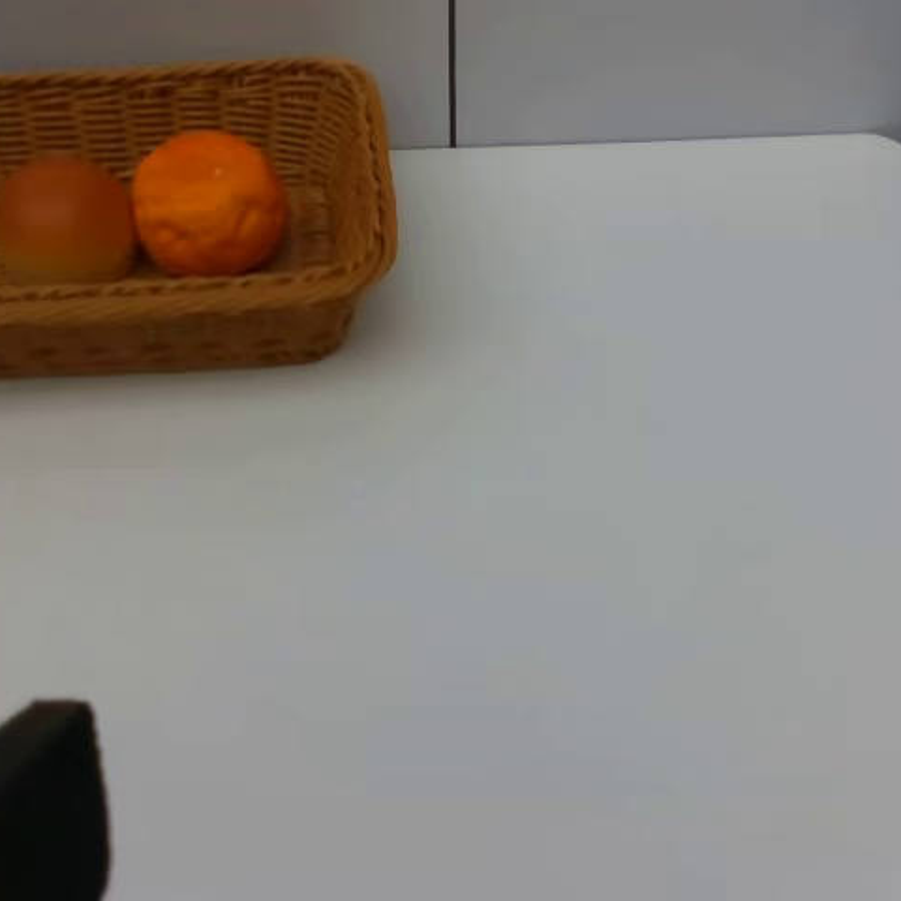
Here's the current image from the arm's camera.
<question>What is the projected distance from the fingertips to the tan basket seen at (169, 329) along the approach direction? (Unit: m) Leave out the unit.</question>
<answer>0.381</answer>
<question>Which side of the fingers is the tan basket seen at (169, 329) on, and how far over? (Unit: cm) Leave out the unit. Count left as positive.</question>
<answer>14.1</answer>
